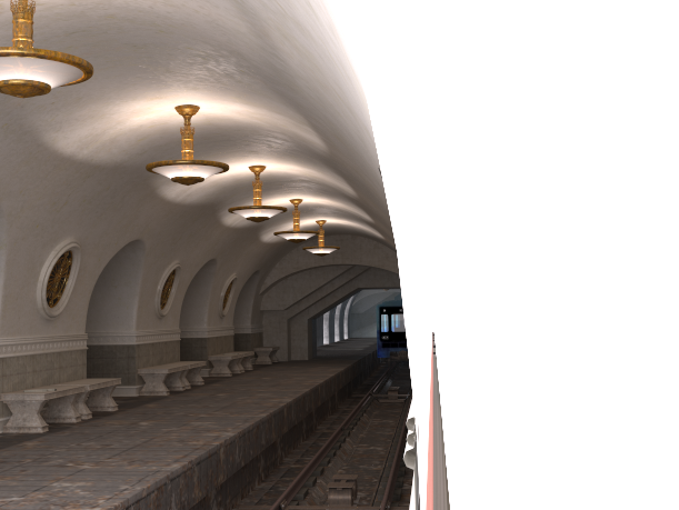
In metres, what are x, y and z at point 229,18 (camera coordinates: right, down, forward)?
(-0.81, -1.74, 7.19)

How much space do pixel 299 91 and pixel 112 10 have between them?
1.74 metres

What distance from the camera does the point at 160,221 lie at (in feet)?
57.7

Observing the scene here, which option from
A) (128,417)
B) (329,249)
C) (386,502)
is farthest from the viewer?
(329,249)

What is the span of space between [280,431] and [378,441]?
4959mm

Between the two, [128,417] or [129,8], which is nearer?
[129,8]

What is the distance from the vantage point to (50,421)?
545 inches

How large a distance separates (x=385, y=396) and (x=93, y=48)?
21562mm

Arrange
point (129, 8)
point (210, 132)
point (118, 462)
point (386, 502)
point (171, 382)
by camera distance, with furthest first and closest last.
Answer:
point (171, 382)
point (210, 132)
point (386, 502)
point (118, 462)
point (129, 8)

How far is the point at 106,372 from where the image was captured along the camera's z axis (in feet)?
61.1

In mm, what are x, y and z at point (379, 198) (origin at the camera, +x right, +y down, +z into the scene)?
(516, -737, 12828)

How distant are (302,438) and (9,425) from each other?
7935 millimetres

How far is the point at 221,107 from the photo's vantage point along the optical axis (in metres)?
11.9

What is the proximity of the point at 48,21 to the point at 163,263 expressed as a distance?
11437 mm

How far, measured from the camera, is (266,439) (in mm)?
14489

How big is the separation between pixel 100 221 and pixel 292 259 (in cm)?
1628

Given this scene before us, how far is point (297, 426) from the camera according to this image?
18.9 metres

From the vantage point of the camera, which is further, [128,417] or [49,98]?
[128,417]

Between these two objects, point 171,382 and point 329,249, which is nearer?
point 171,382

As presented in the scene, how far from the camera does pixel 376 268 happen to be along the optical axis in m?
33.3

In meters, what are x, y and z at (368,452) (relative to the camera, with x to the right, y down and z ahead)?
(0.54, 3.75, 18.75)

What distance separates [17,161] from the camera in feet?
36.8

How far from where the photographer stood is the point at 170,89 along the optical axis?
1098 centimetres
